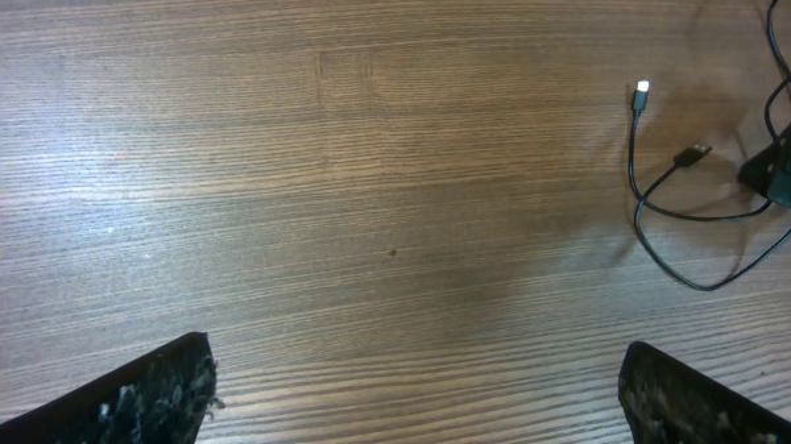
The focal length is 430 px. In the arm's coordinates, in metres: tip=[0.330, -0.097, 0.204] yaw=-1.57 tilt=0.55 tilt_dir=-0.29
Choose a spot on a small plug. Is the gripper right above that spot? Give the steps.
Small plug: pixel (695, 153)
Going straight down, the gripper lands at: (368, 274)
Gap right in the image ≈ 0.276 m
Gap up in the image ≈ 0.101 m
Image right, in the arm's axes = (cos(yaw), sin(yaw)) = (cos(-1.57), sin(-1.57)) = (0.001, -1.000)
Image up, in the arm's axes = (-sin(yaw), cos(yaw)) = (1.000, 0.001)
Move = gap right × image right + gap up × image up = 0.276 × (0.001, -1.000) + 0.101 × (1.000, 0.001) = (0.101, -0.276) m
Target = tip + move = (0.330, -0.097) + (0.101, -0.276) = (0.431, -0.373) m
Distance to move = √(0.101² + (-0.276)²) = 0.294 m
Lined up (within 0.02 m)? 0.294 ≥ 0.02, so no
